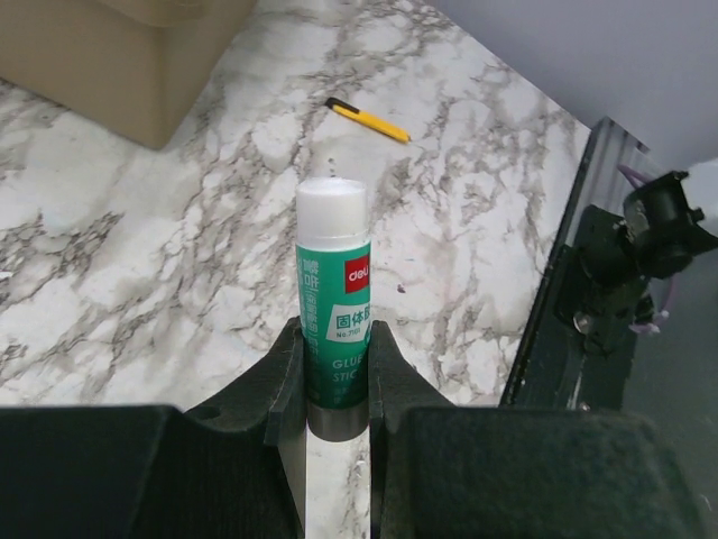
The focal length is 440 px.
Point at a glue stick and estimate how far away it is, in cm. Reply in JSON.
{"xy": [332, 204], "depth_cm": 10.1}
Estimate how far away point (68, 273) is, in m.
0.332
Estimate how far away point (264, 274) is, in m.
0.390
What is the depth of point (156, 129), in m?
0.367
